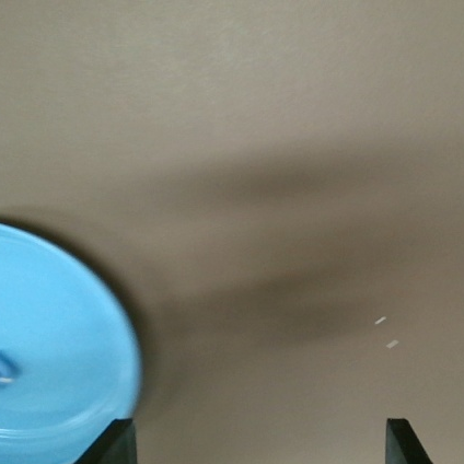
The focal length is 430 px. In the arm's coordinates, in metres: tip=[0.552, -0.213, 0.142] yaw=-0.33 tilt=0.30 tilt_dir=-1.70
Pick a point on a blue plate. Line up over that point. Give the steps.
Blue plate: at (46, 317)
Spot straight below the gripper: (260, 277)
Gap right in the picture ≈ -0.151 m
Gap up in the picture ≈ -0.020 m
Picture right, in the arm's axes = (cos(yaw), sin(yaw)) = (cos(-0.33), sin(-0.33)) = (0.946, -0.324)
Picture up, in the arm's axes = (-sin(yaw), cos(yaw)) = (0.324, 0.946)
Move = gap right × picture right + gap up × picture up = -0.151 × (0.946, -0.324) + (-0.020) × (0.324, 0.946) = (-0.149, 0.030) m
Goal = tip + move = (0.552, -0.213) + (-0.149, 0.030) = (0.403, -0.183) m
Length of the move = √((-0.149)² + 0.030²) = 0.152 m
Lined up before moving (within 0.02 m)? 0.152 ≥ 0.02, so no
